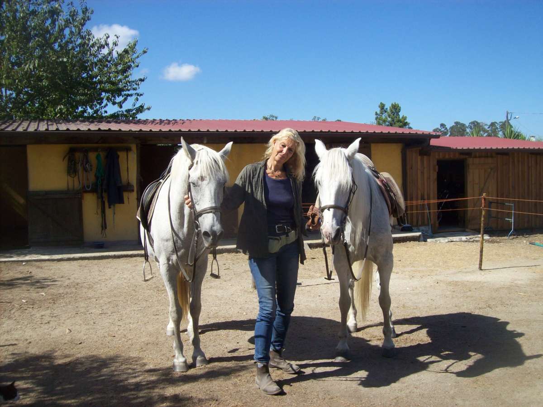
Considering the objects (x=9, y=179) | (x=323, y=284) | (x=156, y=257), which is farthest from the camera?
(x=9, y=179)

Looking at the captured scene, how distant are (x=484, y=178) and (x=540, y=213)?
2025mm

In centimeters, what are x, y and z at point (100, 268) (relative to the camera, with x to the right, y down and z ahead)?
(-312, 119, 770)

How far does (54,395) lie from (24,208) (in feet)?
40.1

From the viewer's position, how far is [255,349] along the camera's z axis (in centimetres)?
296

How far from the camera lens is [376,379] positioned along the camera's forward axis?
3.18 meters

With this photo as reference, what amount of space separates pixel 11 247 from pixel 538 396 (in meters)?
10.6

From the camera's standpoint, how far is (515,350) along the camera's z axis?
3.61 m

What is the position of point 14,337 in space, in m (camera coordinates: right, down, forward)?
(-2.57, 1.34, 4.23)

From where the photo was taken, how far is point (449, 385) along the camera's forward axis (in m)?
3.03

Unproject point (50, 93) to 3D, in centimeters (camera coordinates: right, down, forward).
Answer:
(-955, -478, 1828)

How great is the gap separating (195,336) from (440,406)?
1.94 meters

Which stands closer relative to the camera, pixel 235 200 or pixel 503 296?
pixel 235 200

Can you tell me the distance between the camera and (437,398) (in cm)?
285

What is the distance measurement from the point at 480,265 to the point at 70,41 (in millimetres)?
19999

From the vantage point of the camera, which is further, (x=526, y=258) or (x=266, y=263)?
(x=526, y=258)

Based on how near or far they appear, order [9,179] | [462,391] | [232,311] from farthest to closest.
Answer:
[9,179] > [232,311] > [462,391]

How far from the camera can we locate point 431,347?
3830mm

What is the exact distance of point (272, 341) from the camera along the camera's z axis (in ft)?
10.9

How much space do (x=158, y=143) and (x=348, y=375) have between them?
8522 mm

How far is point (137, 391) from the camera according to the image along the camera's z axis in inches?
119

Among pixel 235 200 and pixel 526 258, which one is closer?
pixel 235 200

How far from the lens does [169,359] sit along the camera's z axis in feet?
12.0
